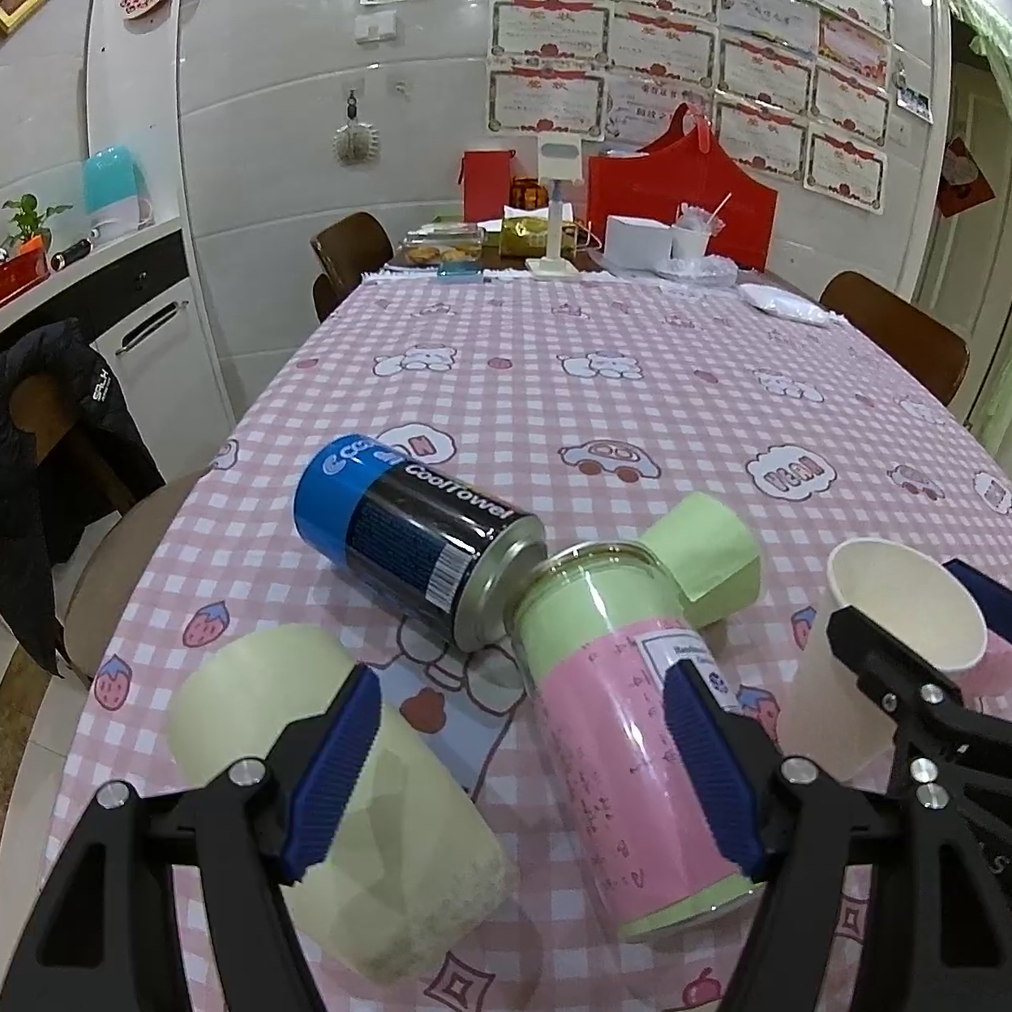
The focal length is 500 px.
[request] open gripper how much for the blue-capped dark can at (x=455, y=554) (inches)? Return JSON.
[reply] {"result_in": 2.3}
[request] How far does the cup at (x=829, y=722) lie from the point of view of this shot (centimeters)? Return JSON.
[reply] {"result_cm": 15.0}
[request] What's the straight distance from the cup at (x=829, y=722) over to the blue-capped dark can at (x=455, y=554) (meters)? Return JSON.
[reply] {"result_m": 0.156}
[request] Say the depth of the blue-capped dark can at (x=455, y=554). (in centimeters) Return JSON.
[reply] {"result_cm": 18.8}
